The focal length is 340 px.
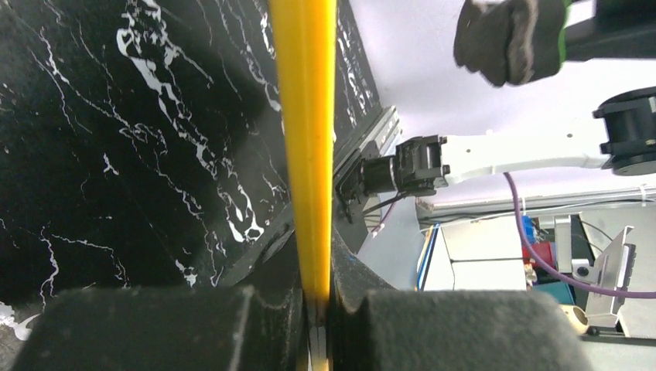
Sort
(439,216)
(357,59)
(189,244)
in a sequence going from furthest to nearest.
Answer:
(439,216) → (357,59) → (189,244)

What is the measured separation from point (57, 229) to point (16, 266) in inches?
1.05

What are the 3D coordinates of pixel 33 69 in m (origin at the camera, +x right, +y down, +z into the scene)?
(-0.174, -0.072, 0.199)

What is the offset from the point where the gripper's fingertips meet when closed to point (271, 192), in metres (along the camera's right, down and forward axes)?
(-0.055, -0.013, 0.229)

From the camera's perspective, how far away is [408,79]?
75.8 centimetres

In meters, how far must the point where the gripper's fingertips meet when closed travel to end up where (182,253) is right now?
0.168

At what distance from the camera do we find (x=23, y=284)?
183 mm

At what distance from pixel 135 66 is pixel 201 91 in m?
0.062

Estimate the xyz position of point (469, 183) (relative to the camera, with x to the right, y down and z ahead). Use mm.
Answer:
(367, -13, 826)

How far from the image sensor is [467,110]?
29.37 inches

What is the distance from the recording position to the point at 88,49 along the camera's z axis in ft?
0.749

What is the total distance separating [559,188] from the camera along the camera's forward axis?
73.8 cm

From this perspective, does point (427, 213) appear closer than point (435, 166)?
No

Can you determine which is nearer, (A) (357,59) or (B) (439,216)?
(A) (357,59)

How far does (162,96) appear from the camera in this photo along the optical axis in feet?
0.896

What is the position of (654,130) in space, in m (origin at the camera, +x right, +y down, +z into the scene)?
(0.383, -0.068, 0.382)

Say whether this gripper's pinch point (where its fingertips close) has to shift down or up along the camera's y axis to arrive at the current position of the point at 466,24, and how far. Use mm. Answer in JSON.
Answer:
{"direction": "up", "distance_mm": 93}

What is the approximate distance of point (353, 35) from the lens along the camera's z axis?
2.160ft

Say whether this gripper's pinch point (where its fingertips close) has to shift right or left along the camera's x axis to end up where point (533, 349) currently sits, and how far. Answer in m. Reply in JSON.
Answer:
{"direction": "right", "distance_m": 0.021}

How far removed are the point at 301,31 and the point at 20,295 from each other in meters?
0.232

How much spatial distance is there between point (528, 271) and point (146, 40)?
3612 millimetres

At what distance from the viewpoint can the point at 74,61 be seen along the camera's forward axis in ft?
0.721

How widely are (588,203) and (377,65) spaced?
0.552 m

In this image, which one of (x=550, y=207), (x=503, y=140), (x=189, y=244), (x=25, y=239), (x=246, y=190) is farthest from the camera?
(x=550, y=207)

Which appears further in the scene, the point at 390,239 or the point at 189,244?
the point at 390,239

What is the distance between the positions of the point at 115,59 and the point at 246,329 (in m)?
0.276

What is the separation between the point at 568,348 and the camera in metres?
0.030
